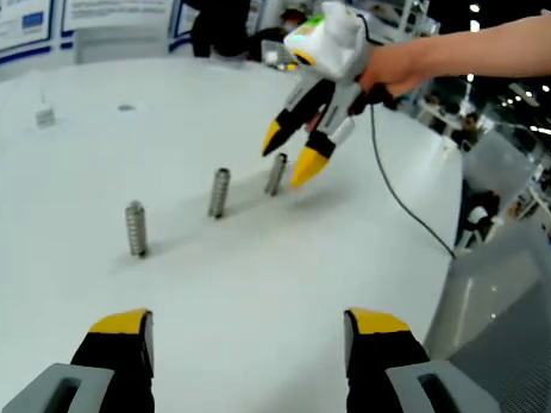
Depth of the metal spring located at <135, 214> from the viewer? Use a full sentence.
Along the camera's viewing axis, the metal spring located at <135, 214> is 6.9 inches out.

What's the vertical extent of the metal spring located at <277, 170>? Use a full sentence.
The metal spring located at <277, 170> stands 2.1 inches high.

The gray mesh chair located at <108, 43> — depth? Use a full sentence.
The depth of the gray mesh chair located at <108, 43> is 30.4 inches.

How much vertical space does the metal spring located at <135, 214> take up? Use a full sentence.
In this pose, the height of the metal spring located at <135, 214> is 2.3 inches.

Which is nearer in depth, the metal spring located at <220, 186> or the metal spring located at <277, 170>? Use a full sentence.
For the metal spring located at <220, 186> versus the metal spring located at <277, 170>, closer to the camera is the metal spring located at <220, 186>.

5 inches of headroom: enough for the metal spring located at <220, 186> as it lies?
yep

